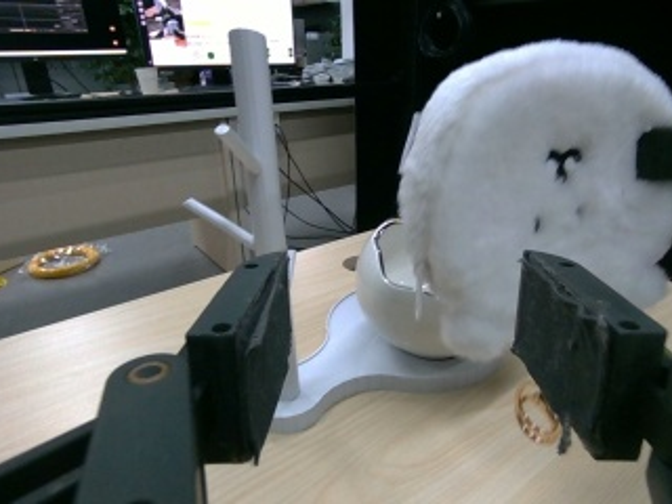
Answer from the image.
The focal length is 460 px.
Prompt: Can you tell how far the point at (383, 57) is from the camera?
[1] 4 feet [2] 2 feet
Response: [1]

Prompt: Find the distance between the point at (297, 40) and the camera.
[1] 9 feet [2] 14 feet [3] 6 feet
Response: [3]

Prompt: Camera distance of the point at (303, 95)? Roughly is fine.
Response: 4 feet.

